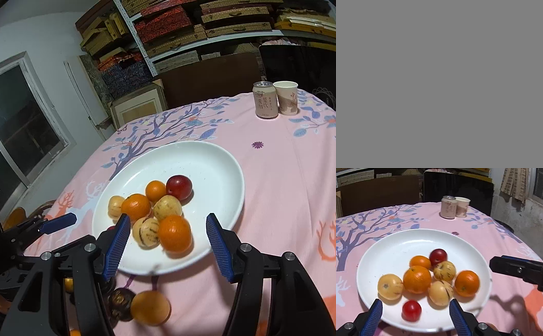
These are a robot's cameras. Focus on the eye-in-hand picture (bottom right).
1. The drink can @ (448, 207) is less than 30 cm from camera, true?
no
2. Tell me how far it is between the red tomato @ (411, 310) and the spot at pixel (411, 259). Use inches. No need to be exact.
Just about 4 in.
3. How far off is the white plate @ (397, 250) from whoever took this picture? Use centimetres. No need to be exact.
Around 29 cm.
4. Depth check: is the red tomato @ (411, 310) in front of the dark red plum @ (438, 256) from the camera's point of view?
yes
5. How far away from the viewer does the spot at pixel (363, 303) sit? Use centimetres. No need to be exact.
The depth is 17 cm.
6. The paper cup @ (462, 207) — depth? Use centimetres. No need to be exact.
Around 52 cm.
